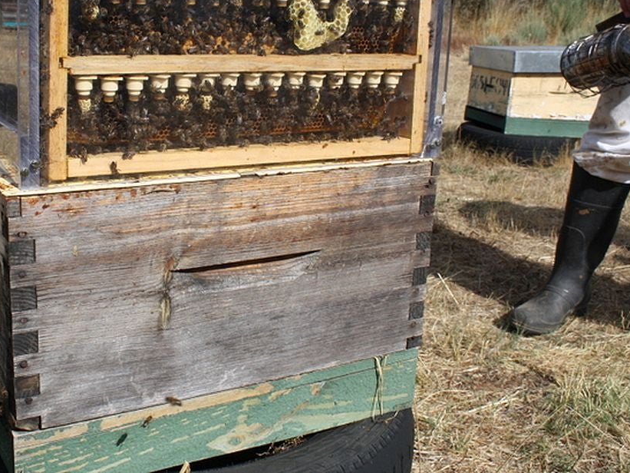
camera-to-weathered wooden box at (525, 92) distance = 397 cm.
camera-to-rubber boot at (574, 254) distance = 262 cm.
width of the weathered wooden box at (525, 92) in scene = 43 cm.
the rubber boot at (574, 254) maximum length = 37 cm.
